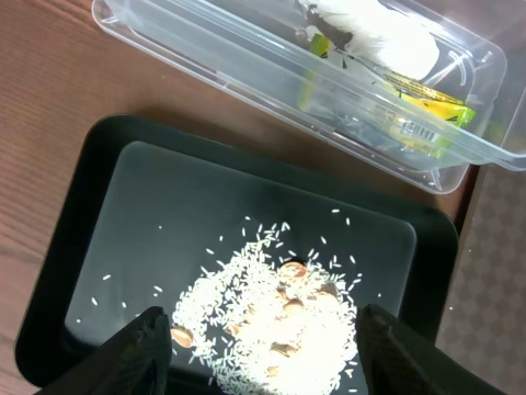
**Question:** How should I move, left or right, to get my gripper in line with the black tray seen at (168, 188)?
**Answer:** left

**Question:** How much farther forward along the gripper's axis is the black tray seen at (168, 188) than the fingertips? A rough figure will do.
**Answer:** 18 cm

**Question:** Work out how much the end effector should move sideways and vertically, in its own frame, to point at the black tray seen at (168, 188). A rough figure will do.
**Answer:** left by 7 cm, down by 4 cm

